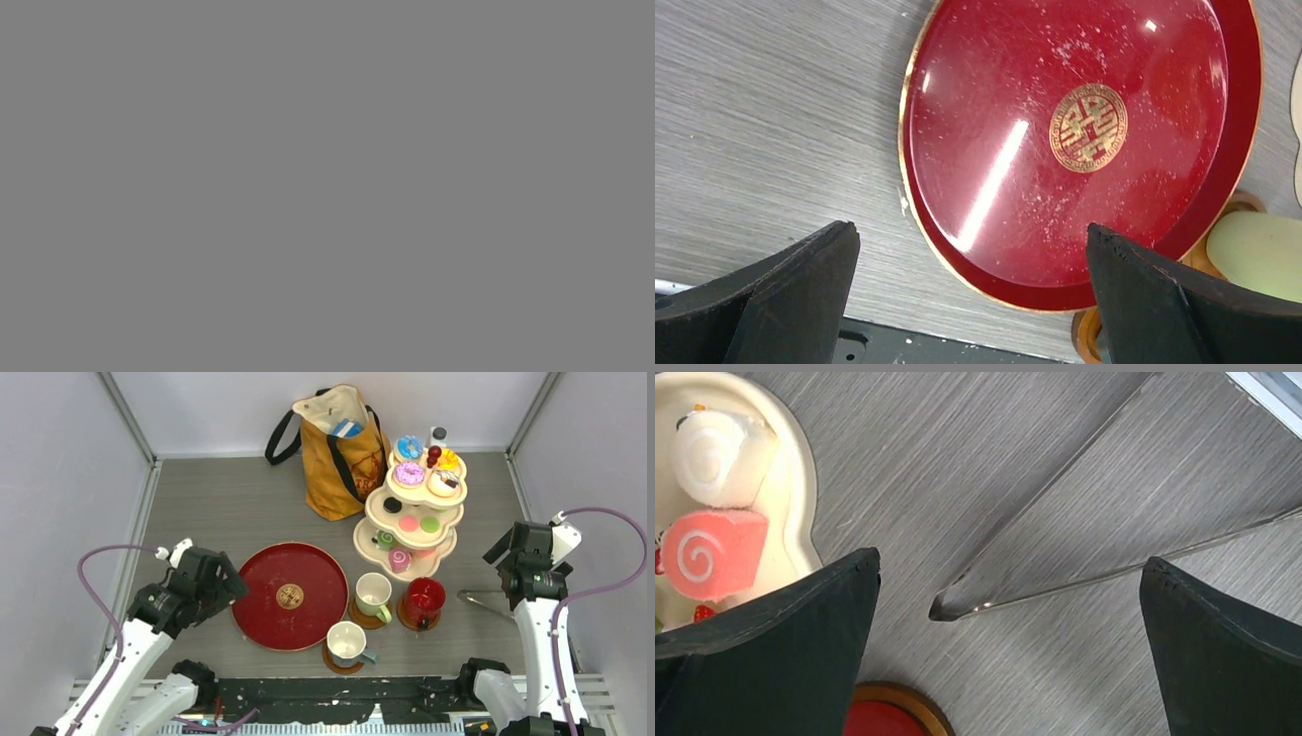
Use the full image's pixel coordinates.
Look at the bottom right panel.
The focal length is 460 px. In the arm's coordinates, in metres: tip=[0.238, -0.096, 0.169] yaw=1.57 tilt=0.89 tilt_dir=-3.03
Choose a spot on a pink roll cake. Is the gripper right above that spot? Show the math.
Pink roll cake: pixel (715, 555)
Spot straight below the gripper: (1043, 538)
Offset right in the picture ≈ -0.203 m
Offset up in the picture ≈ -0.012 m
Picture right, in the arm's axes = (cos(yaw), sin(yaw)) = (cos(1.57), sin(1.57)) = (0.001, 1.000)
Picture up, in the arm's axes = (-sin(yaw), cos(yaw)) = (-1.000, 0.001)
Move = offset right × picture right + offset up × picture up = -0.203 × (0.001, 1.000) + (-0.012) × (-1.000, 0.001) = (0.012, -0.203) m
Target = tip + move = (0.238, -0.096) + (0.012, -0.203) = (0.250, -0.299) m
Distance to move = √(0.012² + (-0.203)²) = 0.203 m
Lined up (within 0.02 m)? 0.203 ≥ 0.02, so no
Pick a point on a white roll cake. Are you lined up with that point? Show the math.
White roll cake: pixel (708, 456)
Spot straight below the gripper: (1043, 538)
Offset right in the picture ≈ -0.206 m
Offset up in the picture ≈ 0.051 m
Picture right, in the arm's axes = (cos(yaw), sin(yaw)) = (cos(1.57), sin(1.57)) = (0.001, 1.000)
Picture up, in the arm's axes = (-sin(yaw), cos(yaw)) = (-1.000, 0.001)
Move = offset right × picture right + offset up × picture up = -0.206 × (0.001, 1.000) + 0.051 × (-1.000, 0.001) = (-0.051, -0.206) m
Target = tip + move = (0.238, -0.096) + (-0.051, -0.206) = (0.187, -0.302) m
Distance to move = √((-0.051)² + (-0.206)²) = 0.212 m
Lined up (within 0.02 m)? 0.212 ≥ 0.02, so no
